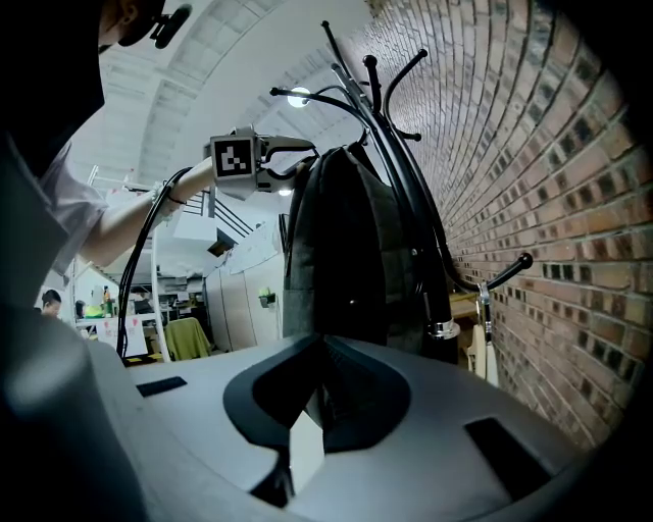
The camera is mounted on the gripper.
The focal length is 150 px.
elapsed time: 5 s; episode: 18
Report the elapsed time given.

The elapsed time is 5 s.

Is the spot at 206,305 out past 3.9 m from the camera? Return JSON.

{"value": false}

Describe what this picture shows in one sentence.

A wide-angle view over a gripper's jaws shows a dark backpack at a black coat stand beside a brick wall, with a person holding another gripper device up to the bag.

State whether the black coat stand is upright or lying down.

Upright

